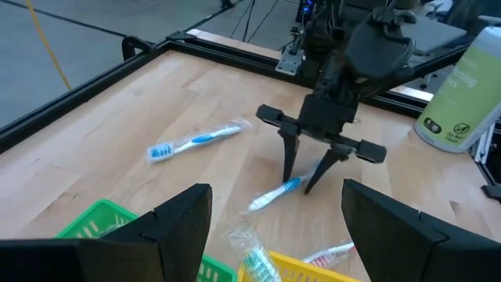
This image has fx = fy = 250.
[request] Would shoving the green tray @ column 105, row 215 leftward bring it closer to the middle of the picture?
(a) yes
(b) no
[reply] b
[request] Would the green tray @ column 105, row 215 appear on the left or right if this photo were shown unmirrored?
(a) right
(b) left
[reply] b
